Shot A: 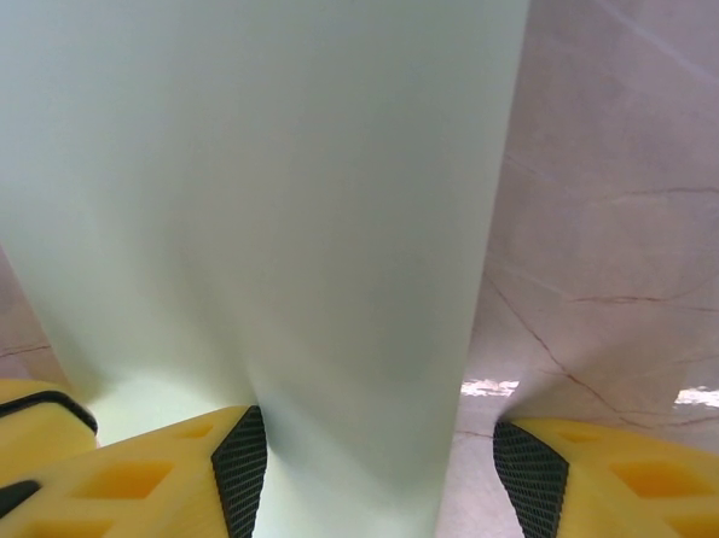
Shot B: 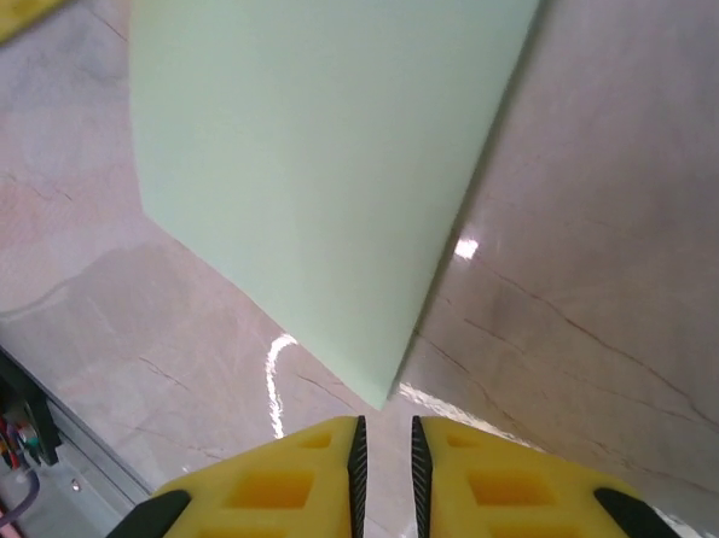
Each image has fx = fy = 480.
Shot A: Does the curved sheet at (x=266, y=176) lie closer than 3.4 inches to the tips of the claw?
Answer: yes
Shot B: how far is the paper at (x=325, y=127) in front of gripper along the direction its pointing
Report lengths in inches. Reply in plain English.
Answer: The paper at (x=325, y=127) is 1.0 inches ahead.
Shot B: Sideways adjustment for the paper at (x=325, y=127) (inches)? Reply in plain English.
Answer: It's 0.5 inches to the left.
